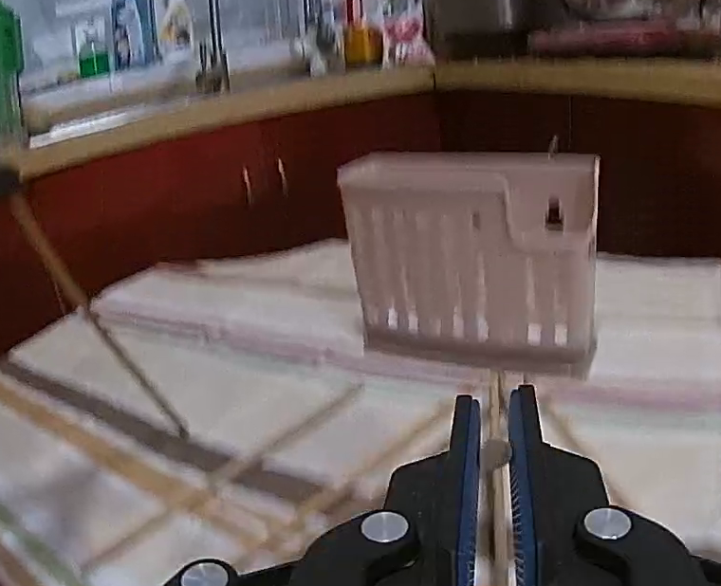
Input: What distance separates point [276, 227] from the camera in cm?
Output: 105 cm
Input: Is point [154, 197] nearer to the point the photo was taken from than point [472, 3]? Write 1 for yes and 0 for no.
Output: 1
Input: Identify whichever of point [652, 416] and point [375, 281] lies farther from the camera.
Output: Point [375, 281]
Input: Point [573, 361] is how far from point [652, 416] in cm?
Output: 8 cm
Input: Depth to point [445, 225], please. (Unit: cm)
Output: 39 cm
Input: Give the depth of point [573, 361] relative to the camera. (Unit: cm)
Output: 40 cm
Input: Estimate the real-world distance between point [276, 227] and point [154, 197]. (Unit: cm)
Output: 23 cm
